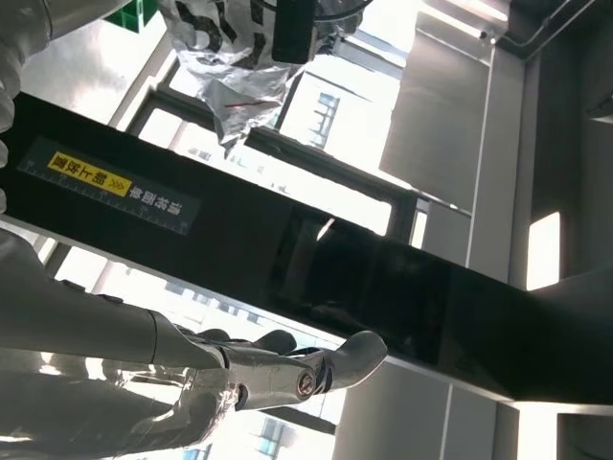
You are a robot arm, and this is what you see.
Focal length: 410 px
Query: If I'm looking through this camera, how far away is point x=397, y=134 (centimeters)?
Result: About 345.5 cm.
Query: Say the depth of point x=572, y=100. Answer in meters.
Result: Around 3.740 m.
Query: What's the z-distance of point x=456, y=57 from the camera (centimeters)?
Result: The depth is 391.8 cm.
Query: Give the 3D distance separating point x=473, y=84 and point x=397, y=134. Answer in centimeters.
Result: Best guess: 104.1 cm.
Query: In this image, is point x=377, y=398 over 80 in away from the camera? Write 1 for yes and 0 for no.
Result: 1
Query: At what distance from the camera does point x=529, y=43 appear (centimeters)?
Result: Somewhere near 398.3 cm.
